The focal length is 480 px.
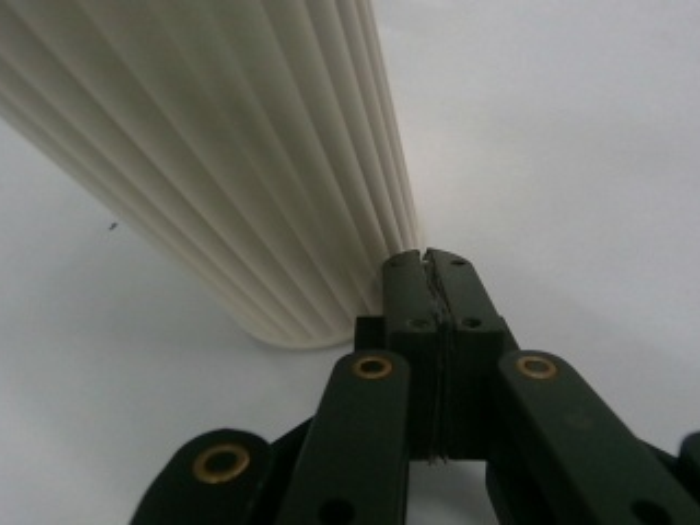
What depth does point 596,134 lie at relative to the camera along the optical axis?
128 mm

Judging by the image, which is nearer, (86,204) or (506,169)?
(506,169)

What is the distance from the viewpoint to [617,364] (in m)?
0.100

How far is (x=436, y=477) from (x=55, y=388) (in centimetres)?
10.3

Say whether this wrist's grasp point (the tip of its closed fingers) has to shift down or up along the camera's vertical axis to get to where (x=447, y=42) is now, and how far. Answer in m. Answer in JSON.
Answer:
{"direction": "up", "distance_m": 0.081}

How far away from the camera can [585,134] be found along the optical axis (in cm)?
12.9

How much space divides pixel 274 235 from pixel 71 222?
0.383ft

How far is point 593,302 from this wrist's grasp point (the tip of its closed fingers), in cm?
4.1

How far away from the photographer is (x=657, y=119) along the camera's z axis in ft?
0.412

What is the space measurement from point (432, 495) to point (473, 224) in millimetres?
66

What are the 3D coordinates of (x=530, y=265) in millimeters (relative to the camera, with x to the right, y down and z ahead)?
(45, 1, 115)

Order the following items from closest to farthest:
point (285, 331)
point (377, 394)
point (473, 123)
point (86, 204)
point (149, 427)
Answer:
point (377, 394) < point (285, 331) < point (149, 427) < point (473, 123) < point (86, 204)

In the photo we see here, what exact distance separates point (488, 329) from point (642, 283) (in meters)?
0.059

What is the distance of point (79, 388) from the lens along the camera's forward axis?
0.129 m

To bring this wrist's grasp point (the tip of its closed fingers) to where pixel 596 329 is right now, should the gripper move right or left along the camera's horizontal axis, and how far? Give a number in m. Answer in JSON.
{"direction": "right", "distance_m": 0.039}

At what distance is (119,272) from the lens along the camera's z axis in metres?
0.144

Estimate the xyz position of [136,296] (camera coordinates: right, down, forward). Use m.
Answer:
(-0.060, 0.010, 0.139)

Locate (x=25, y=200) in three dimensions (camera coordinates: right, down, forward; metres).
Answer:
(-0.110, -0.021, 0.169)

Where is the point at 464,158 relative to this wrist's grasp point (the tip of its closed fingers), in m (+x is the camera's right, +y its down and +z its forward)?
(0.017, -0.036, 0.023)

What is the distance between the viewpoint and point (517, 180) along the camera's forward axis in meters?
0.127

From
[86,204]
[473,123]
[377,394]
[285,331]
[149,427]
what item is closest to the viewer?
[377,394]

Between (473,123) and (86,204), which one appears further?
(86,204)

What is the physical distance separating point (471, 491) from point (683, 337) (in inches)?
2.24

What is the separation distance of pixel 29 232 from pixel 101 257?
0.033 m

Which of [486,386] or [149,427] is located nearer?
[486,386]

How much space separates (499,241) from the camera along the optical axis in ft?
0.393

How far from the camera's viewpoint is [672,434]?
9.1 centimetres
